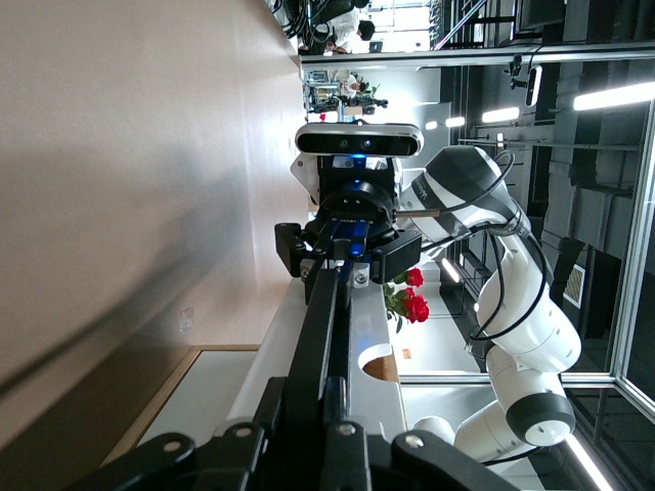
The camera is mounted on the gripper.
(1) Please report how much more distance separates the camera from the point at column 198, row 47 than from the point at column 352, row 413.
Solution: 27.4cm
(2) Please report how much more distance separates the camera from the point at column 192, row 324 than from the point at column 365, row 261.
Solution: 12.7cm
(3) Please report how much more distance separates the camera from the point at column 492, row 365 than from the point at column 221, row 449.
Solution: 62.9cm
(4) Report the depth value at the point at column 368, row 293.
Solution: 28.2cm
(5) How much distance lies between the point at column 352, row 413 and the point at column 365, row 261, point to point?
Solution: 13.7cm
